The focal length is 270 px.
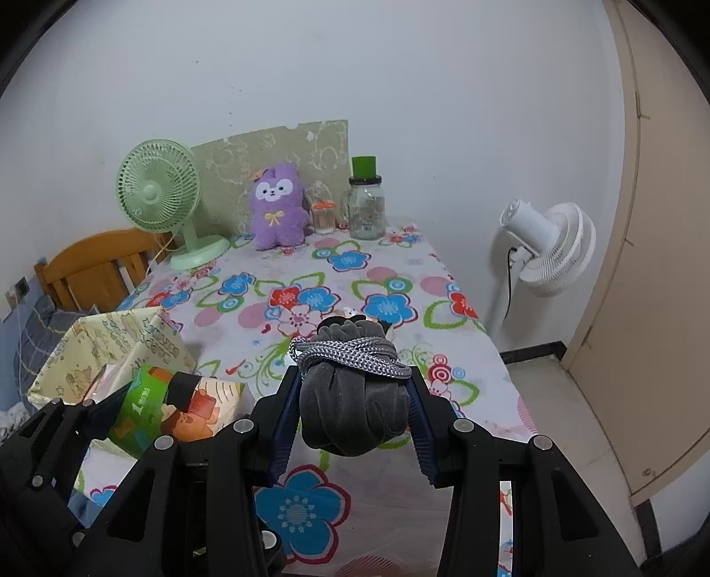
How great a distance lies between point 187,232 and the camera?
585mm

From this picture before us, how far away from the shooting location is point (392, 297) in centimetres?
41.9

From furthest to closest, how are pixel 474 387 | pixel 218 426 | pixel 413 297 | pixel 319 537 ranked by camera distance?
1. pixel 413 297
2. pixel 474 387
3. pixel 319 537
4. pixel 218 426

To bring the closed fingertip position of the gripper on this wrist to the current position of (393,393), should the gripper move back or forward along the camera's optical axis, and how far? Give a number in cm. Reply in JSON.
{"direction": "back", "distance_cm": 3.1}

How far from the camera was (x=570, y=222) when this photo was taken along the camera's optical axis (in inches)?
20.42

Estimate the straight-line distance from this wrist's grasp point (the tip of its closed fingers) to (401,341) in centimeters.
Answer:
21.8

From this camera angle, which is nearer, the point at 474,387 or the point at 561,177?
the point at 474,387

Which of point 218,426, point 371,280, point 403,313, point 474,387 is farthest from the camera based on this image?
point 371,280

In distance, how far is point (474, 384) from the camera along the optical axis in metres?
0.273

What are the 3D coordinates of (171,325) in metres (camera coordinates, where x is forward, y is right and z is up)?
(0.269, -0.212, -0.024)

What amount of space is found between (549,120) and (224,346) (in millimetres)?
1042

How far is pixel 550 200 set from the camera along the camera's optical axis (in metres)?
0.701

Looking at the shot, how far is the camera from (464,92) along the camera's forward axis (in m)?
0.525

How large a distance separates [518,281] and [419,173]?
0.419 m

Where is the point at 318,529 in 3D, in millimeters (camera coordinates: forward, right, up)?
(162, -27, -179)

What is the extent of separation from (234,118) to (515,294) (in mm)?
1113

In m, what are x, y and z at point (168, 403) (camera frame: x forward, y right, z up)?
(0.104, -0.089, -0.048)

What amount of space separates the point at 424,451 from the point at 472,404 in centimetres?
21.0

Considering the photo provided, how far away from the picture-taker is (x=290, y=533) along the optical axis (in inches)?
6.21

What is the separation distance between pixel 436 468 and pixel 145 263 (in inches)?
39.40

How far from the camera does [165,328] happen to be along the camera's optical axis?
10.15 inches

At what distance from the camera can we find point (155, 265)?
0.742m

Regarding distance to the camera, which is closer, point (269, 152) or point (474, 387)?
point (474, 387)

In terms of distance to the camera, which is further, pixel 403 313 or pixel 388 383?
pixel 403 313

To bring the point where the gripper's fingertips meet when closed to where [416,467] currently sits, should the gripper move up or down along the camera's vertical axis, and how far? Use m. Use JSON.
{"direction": "down", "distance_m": 0.106}

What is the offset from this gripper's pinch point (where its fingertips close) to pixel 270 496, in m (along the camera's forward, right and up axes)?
(0.056, -0.072, -0.129)

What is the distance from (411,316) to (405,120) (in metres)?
0.533
